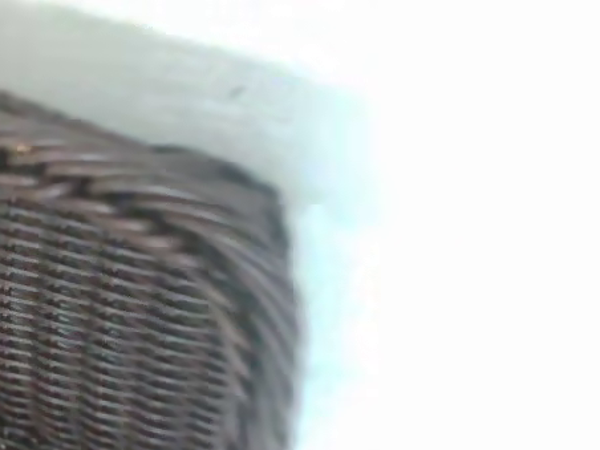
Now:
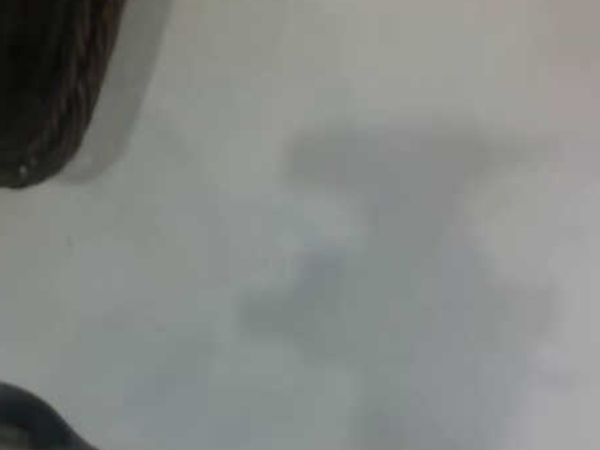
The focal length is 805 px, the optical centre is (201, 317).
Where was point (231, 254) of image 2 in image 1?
out of view
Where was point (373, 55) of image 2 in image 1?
out of view
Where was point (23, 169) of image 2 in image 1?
out of view
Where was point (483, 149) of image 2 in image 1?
out of view
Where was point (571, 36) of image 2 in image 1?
out of view
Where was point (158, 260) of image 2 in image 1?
out of view
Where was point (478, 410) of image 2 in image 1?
out of view
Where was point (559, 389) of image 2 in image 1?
out of view
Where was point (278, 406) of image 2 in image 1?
out of view
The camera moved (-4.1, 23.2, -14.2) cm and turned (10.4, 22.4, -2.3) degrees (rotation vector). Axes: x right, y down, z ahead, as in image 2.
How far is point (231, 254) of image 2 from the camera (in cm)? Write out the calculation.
Same point in image 1: out of view, so can't triangulate
Depth ≈ 43.3 cm
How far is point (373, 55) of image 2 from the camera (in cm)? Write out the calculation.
Same point in image 1: out of view, so can't triangulate
Depth ≈ 40.9 cm
